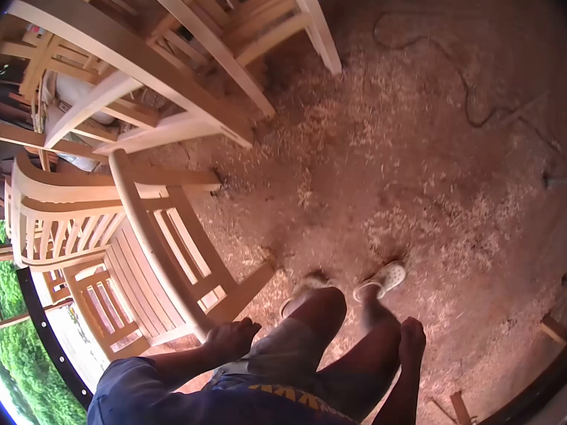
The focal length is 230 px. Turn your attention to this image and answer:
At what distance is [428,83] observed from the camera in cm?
78.8

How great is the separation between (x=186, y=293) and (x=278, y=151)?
747 mm

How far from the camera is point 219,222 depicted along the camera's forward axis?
1.138 meters

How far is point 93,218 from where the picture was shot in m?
0.605

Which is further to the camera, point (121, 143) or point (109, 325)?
point (121, 143)

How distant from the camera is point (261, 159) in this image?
3.443 feet

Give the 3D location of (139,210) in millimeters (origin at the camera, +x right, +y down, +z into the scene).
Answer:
(-362, -4, 488)

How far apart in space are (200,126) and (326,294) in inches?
29.47

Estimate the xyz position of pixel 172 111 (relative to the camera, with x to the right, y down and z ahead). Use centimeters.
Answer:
(-66.1, -59.0, 112.9)

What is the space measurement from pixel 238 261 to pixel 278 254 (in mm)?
222

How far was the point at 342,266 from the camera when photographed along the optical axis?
99.7 cm

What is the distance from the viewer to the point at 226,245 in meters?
1.138

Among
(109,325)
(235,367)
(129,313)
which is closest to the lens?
(235,367)

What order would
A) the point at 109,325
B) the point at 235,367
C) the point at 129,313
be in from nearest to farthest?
the point at 235,367, the point at 109,325, the point at 129,313

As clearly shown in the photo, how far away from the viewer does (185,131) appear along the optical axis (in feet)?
2.758

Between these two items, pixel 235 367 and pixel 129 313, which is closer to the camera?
pixel 235 367

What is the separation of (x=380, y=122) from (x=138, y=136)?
113.0 cm

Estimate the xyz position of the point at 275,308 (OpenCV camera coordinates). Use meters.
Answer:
(-0.042, 0.488, 1.092)

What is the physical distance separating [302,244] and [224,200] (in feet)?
1.435

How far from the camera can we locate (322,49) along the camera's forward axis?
0.776m

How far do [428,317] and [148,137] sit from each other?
1.628m

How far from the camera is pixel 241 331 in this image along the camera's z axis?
0.458m
